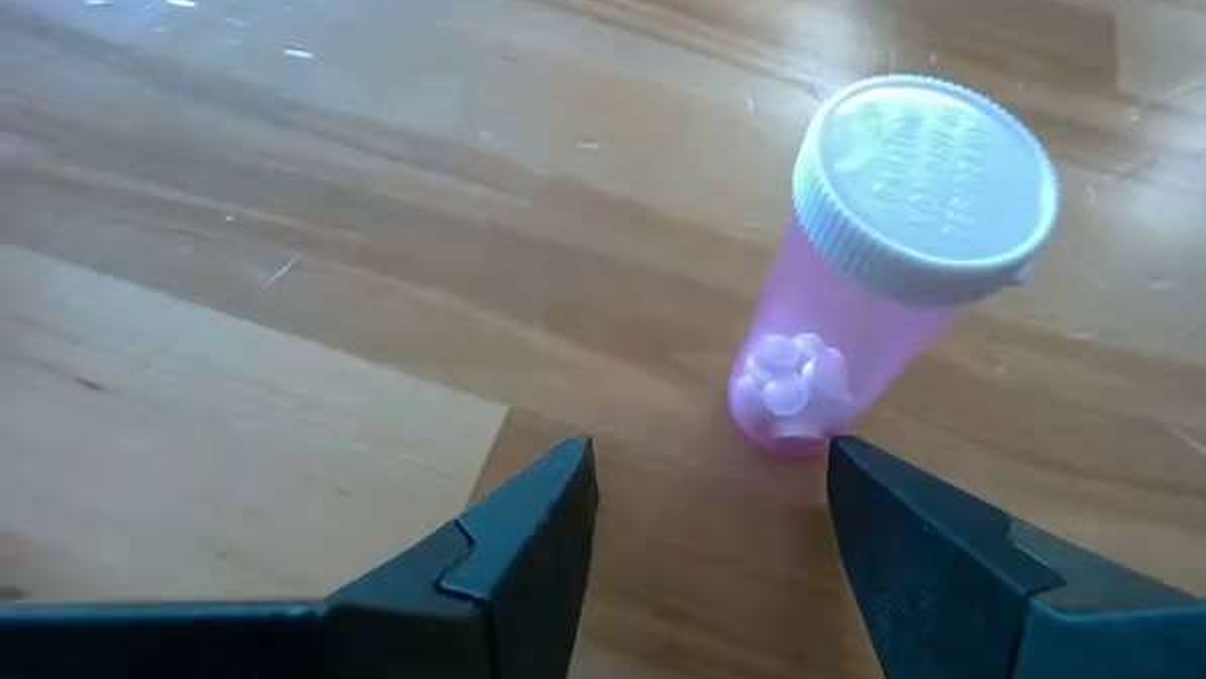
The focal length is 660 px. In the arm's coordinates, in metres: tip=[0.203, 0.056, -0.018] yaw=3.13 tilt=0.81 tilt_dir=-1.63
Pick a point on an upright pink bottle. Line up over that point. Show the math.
Upright pink bottle: pixel (813, 382)
Going straight down, the gripper lands at: (720, 468)
Gap right in the image: about 0.010 m
Gap up in the image: about 0.006 m
Image right, in the arm's axes = (cos(yaw), sin(yaw)) = (cos(3.13), sin(3.13)) = (-1.000, 0.012)
Image up, in the arm's axes = (-sin(yaw), cos(yaw)) = (-0.012, -1.000)
Move = gap right * image right + gap up * image up = 0.010 * (-1.000, 0.012) + 0.006 * (-0.012, -1.000) = (-0.010, -0.006) m
Target = tip + move = (0.203, 0.056) + (-0.010, -0.006) = (0.193, 0.050) m
Length of the move = sqrt((-0.010)^2 + (-0.006)^2) = 0.012 m
Lined up before the move (within 0.02 m)? 0.012 < 0.02, so yes
